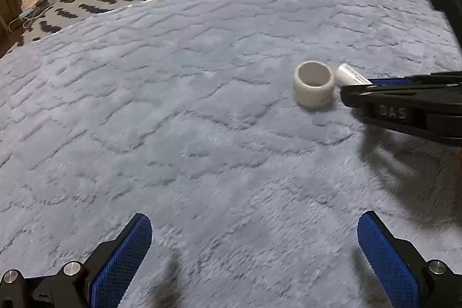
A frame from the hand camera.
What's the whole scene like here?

A pale grey-blue textured blanket fills most of the view, with a patterned fabric peeking in at the top left corner. A small white hollow cylinder stands near the upper right, beside another white piece at the tip of a black device. Black gripper fingers with blue pads come in from the lower corners.

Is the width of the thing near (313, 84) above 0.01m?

Yes.

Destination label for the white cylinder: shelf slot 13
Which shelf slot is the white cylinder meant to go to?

Slot 13

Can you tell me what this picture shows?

It shows a small white cylinder with a hollow top on a soft grey-blue blanket, with black gripper parts around the edges.

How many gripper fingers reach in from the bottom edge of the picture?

Two

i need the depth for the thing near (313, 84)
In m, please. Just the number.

0.201

